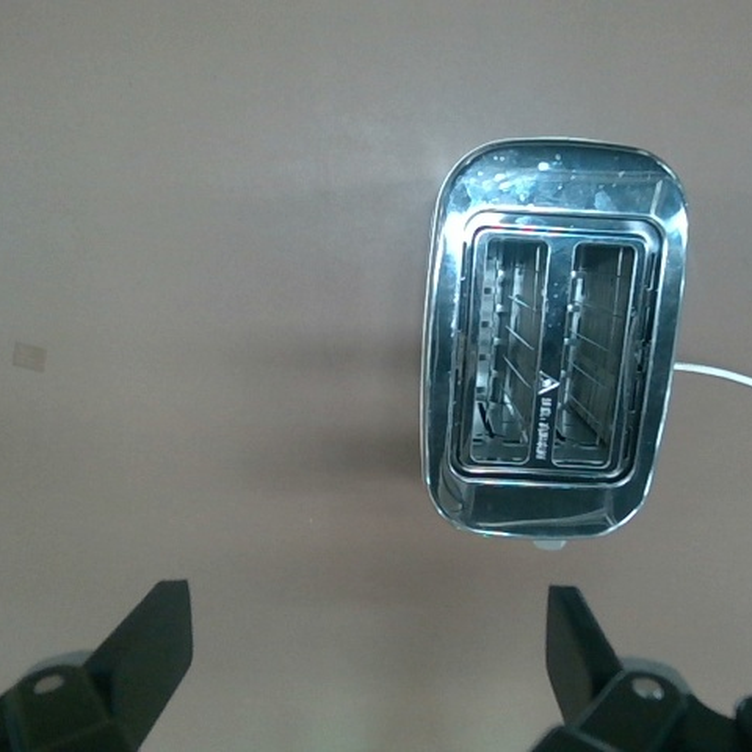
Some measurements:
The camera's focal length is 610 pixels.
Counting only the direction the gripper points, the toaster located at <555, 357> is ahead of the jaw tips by 0.22 m.
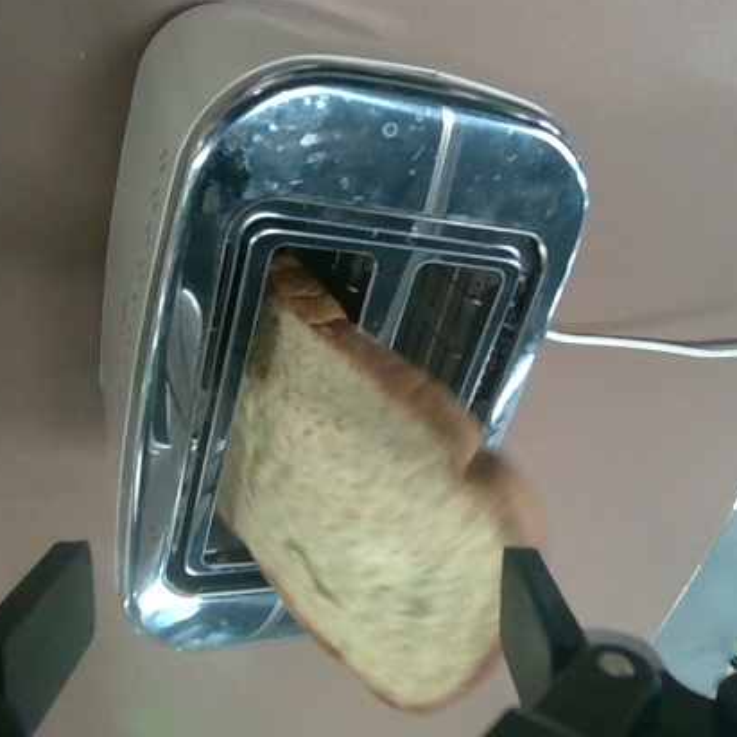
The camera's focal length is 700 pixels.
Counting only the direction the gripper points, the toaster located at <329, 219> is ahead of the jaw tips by 0.06 m.
